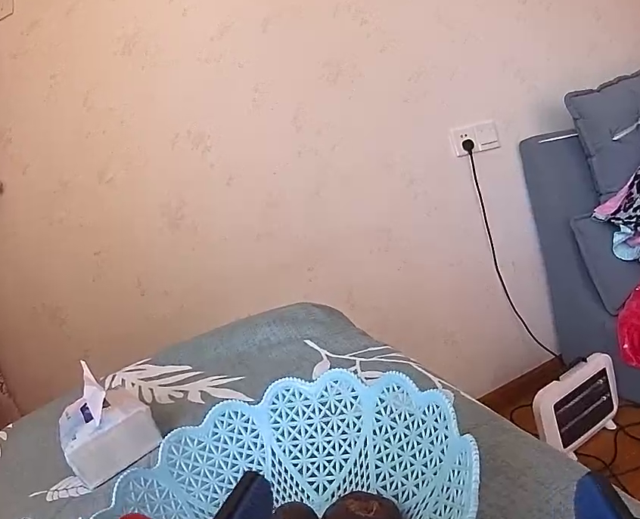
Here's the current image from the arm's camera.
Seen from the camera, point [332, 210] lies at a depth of 50.7 inches.
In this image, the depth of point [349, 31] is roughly 49.8 inches.
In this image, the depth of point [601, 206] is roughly 49.1 inches.
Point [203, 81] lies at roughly 46.4 inches from the camera.
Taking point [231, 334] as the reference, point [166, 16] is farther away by 21.3 inches.
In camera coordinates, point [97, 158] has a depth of 44.1 inches.
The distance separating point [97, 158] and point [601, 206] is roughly 57.0 inches.
